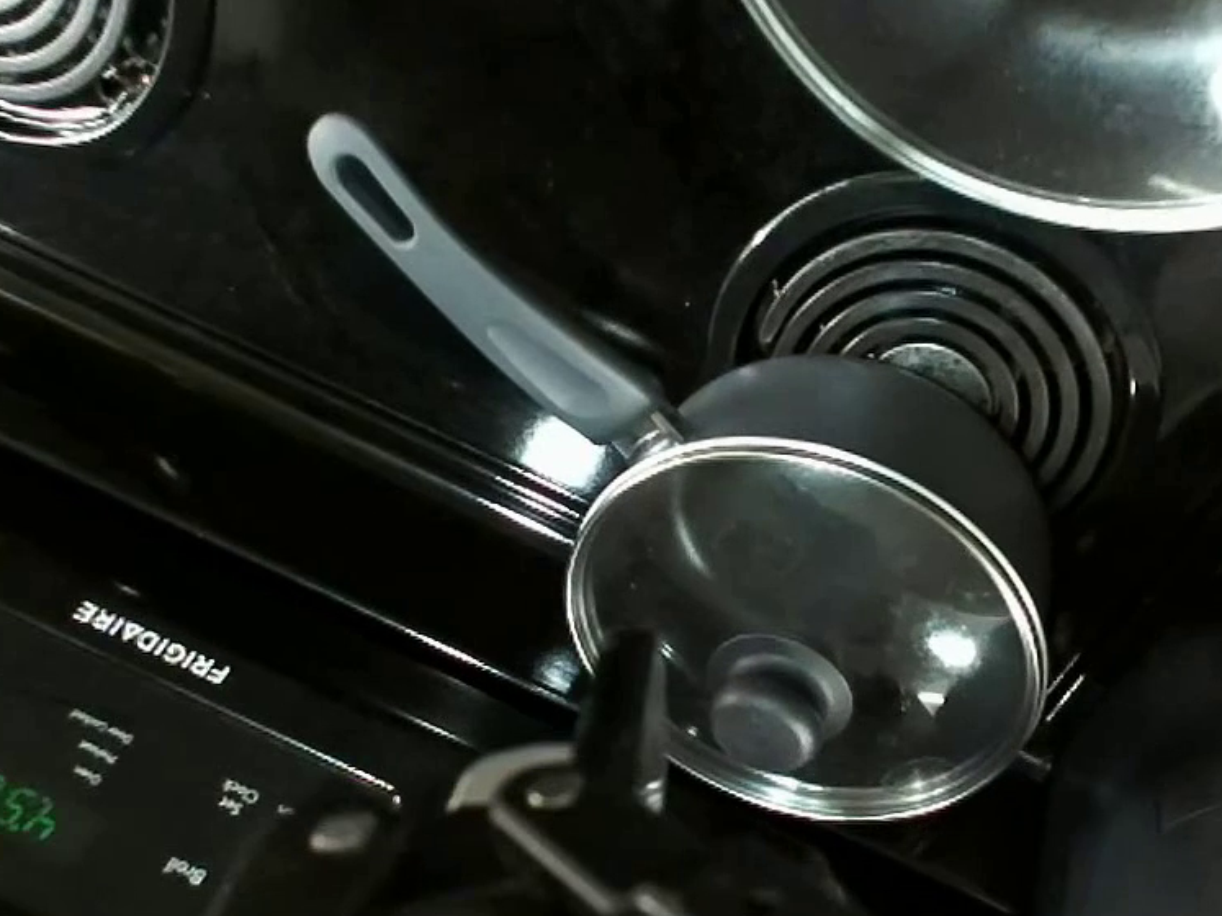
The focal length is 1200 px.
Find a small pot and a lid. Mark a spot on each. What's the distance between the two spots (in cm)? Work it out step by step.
Small pot: pixel (817, 520), depth: about 44.4 cm
Lid: pixel (831, 602), depth: about 47.1 cm
Gap across the image: about 3.2 cm
Depth gap = 47.1 - 44.4 = 2.7 cm
Distance = sqrt(gap across the image^2 + depth gap^2) = sqrt(3.2^2 + 2.7^2) = 4.2 cm
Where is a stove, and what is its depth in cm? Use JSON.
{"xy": [76, 332], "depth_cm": 58.8}
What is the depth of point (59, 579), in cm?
47.2
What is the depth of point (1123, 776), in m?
0.523
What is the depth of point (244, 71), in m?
0.494
